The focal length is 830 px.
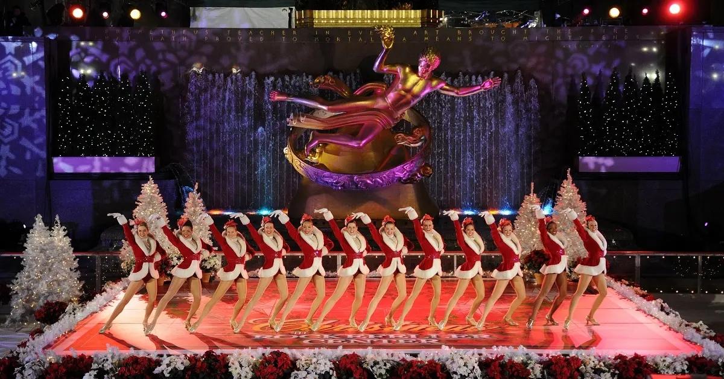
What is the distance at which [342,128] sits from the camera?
16734 mm

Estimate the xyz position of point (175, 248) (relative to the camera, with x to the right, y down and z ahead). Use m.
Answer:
(-2.97, 0.95, 13.20)

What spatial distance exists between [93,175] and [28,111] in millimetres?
1877

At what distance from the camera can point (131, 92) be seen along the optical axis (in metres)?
18.1

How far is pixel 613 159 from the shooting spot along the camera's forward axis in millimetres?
17828

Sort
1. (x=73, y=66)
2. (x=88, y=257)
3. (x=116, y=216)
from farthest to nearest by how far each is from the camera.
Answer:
(x=73, y=66)
(x=88, y=257)
(x=116, y=216)

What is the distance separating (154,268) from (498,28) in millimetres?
11175

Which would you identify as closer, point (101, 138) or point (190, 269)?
point (190, 269)

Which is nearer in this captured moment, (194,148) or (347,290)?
(347,290)

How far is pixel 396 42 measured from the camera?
60.5ft

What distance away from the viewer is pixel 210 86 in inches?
741

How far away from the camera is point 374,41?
18.6 m

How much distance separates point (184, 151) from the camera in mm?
18922

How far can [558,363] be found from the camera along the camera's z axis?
8.50m

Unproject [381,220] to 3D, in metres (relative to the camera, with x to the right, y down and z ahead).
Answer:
(0.37, 0.61, 16.27)

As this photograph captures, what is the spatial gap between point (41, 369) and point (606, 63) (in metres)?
14.0

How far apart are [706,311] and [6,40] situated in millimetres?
14363

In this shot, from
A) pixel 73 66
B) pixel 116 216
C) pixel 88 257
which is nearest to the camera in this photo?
pixel 116 216

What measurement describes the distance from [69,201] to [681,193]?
42.9 ft

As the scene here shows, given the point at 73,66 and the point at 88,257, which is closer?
the point at 88,257

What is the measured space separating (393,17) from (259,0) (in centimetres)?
523

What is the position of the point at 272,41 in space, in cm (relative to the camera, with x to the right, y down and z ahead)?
(-201, -331, 1862)

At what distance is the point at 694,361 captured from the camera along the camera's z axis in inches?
339
